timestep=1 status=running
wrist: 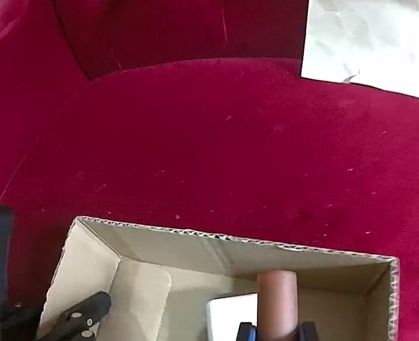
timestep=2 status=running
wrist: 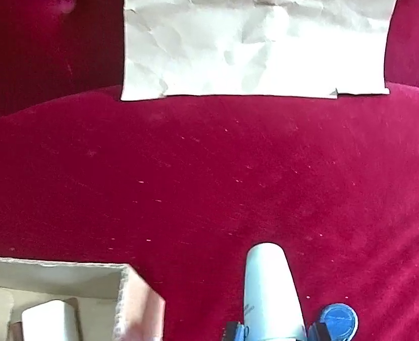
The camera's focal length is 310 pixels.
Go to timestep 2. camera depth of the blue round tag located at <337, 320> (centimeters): 17.0
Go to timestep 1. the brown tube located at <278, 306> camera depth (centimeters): 9.9
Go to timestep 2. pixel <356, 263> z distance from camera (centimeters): 19.6
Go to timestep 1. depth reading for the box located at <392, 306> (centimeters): 11.6
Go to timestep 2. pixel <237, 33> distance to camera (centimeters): 33.2
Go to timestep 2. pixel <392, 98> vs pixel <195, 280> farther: pixel <392, 98>
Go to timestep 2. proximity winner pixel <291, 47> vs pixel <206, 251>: pixel <206, 251>
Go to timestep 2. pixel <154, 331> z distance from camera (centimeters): 17.2
